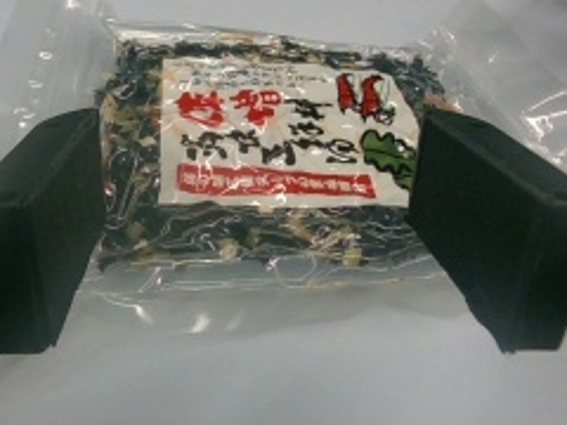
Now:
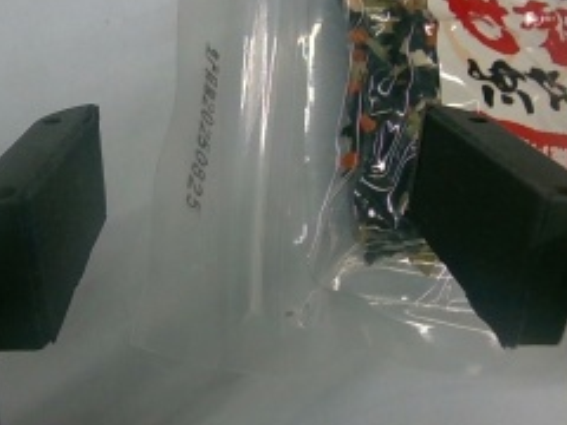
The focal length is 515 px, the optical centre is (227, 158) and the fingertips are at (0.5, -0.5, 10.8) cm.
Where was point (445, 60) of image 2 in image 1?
[165, 138]
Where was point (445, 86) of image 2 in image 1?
[163, 154]
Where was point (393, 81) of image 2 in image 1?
[127, 159]
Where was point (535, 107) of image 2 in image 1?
[228, 154]
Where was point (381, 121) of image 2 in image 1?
[117, 185]
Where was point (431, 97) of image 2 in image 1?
[152, 163]
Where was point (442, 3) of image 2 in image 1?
[172, 105]
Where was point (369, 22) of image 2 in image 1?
[117, 127]
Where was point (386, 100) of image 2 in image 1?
[120, 171]
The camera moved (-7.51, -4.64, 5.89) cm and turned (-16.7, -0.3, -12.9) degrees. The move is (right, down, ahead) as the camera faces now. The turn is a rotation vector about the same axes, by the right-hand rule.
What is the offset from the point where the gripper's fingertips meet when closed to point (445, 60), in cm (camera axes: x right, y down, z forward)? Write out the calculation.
In image 1: (165, 138)
Lens distortion: small
Without the rotation = (165, 138) rotated by (16.7, 0.3, 12.9) degrees = (188, -31)
Disparity in x = 188 - 445 = -257 px
Pixels from centre = 188 - 227 = -39 px
Depth = (focal length × move right - pixels from centre × move ahead) / disparity = (515 × (-7.51) - (-39) × 5.89) / (-257) = (-3867.65 - (-229.71)) / (-257) = -3637.94 / (-257) = 14.2 cm
Right of the camera = (x - centre x) × depth / focal length = (445 - 227) × 14.2 / 515 = 6.0 cm
Down from the camera = (y - centre y) × depth / focal length = (60 - 158) × 14.2 / 515 = -2.7 cm
Offset = (right, down, depth) - fingertips = (6.0, -2.7, 14.2) - (0.5, -0.5, 10.8) = (5.5, -2.2, 3.4) cm
Between the fingers? no
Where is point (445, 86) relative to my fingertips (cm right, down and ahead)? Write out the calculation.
In image 1: (163, 154)
Lens distortion: small
Without the rotation = (163, 154) rotated by (16.7, 0.3, 12.9) degrees = (183, -15)
Disparity in x = 183 - 445 = -262 px
Pixels from centre = 183 - 227 = -44 px
Depth = (focal length × move right - pixels from centre × move ahead) / disparity = (515 × (-7.51) - (-44) × 5.89) / (-262) = (-3867.65 - (-259.16)) / (-262) = -3608.49 / (-262) = 13.8 cm
Right of the camera = (x - centre x) × depth / focal length = (445 - 227) × 13.8 / 515 = 5.8 cm
Down from the camera = (y - centre y) × depth / focal length = (86 - 158) × 13.8 / 515 = -1.9 cm
Offset = (right, down, depth) - fingertips = (5.8, -1.9, 13.8) - (0.5, -0.5, 10.8) = (5.3, -1.4, 3.0) cm
Between the fingers? no
